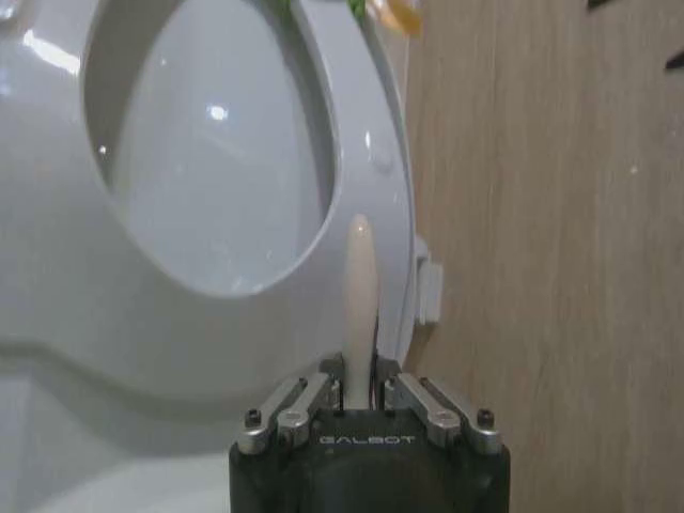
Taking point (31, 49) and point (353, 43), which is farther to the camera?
point (353, 43)

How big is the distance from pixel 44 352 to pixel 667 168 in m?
0.66

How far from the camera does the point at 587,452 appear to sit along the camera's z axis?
0.47 metres

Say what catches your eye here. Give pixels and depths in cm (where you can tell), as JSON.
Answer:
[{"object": "lid", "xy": [214, 160], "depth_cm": 35.8}, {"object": "handle", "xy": [360, 290]}]

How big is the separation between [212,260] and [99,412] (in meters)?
0.13

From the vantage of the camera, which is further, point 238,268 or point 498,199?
point 498,199

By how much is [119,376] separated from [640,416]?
1.850ft

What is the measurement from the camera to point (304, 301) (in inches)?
12.75

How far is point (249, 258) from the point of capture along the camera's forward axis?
0.36m

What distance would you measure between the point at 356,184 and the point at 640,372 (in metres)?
0.40

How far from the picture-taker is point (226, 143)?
1.198ft

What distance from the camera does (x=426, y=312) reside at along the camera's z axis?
2.346ft

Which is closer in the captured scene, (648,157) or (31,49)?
(31,49)

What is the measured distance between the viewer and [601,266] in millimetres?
481

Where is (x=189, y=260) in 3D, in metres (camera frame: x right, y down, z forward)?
(-0.146, -0.001, 0.333)

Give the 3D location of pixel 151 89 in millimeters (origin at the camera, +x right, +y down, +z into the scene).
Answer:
(-185, -125, 336)

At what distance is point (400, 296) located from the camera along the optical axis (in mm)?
365

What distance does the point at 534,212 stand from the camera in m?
0.57
